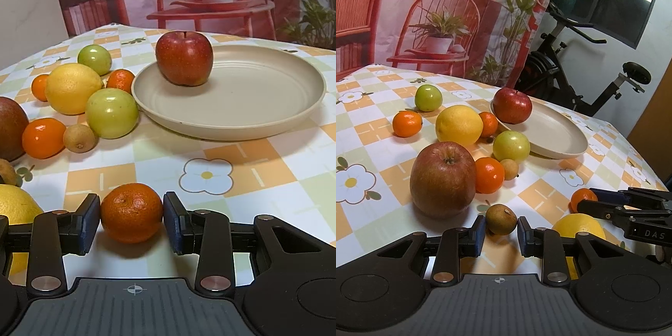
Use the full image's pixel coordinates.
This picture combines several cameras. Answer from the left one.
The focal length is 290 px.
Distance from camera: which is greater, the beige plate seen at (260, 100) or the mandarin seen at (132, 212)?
the beige plate
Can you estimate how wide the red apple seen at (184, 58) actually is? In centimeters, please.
roughly 6.2 cm
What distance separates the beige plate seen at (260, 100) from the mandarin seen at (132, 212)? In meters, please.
roughly 0.191 m
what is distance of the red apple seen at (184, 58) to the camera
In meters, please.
roughly 0.285 m
